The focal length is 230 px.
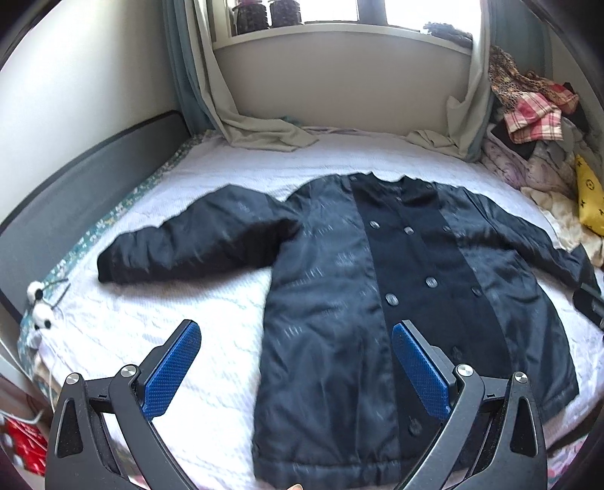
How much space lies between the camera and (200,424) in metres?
0.184

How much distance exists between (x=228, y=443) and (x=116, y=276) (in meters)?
0.352

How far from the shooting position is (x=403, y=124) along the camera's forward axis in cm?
83.9

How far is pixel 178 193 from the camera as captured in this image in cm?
60.6

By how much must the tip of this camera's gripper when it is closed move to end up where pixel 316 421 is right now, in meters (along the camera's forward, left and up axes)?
(0.037, -0.019, -0.113)

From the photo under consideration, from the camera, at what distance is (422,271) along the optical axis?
308 millimetres

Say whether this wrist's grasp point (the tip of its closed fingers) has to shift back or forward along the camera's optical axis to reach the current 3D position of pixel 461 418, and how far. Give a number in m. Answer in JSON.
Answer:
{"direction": "back", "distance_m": 0.089}

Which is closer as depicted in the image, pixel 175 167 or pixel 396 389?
pixel 396 389

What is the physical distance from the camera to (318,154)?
723mm

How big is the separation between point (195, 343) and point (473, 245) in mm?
442

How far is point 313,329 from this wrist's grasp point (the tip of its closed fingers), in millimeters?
121

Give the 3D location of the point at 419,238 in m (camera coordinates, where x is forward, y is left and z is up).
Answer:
(0.363, -0.216, 0.030)

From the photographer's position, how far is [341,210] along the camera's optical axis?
42.3 cm

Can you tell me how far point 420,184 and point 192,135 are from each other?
1.073 m

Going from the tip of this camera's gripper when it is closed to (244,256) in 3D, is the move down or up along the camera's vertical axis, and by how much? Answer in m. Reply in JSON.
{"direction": "up", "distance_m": 0.033}

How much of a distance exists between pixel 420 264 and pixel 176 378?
344 millimetres

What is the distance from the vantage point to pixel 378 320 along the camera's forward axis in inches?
9.91

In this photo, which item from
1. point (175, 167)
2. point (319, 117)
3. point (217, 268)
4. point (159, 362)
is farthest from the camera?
point (319, 117)

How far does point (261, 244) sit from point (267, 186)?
0.934 feet

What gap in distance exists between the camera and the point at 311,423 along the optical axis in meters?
0.166

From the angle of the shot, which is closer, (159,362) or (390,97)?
(159,362)

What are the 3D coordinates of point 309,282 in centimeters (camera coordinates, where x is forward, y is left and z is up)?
(29.4, -1.8, -3.4)

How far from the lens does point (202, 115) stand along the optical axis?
907 millimetres

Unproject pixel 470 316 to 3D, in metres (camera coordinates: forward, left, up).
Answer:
(0.233, -0.230, -0.079)

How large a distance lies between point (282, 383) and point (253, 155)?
76.4 centimetres

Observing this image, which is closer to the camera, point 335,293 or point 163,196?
point 335,293

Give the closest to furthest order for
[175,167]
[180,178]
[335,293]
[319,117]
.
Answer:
[335,293]
[180,178]
[175,167]
[319,117]
